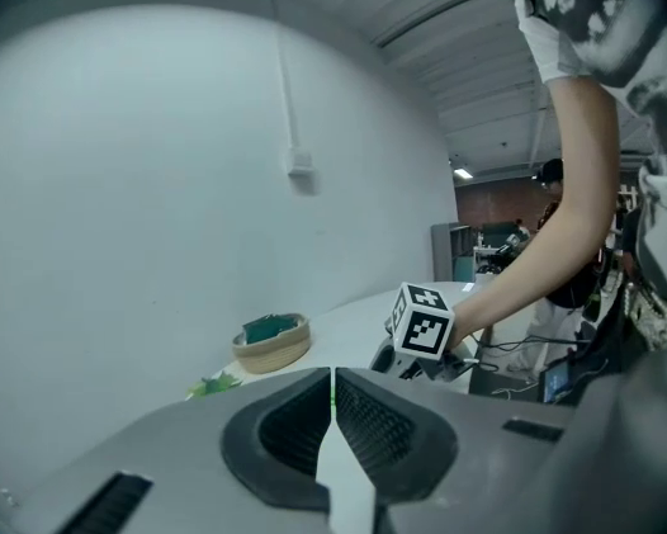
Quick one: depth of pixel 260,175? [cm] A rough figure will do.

58 centimeters

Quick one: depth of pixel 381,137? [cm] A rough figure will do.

100 centimeters

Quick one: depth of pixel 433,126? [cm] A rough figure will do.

160 centimeters

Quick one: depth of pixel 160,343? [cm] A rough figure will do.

40 centimeters

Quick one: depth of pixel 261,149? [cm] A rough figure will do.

58 centimeters

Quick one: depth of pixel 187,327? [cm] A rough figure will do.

45 centimeters

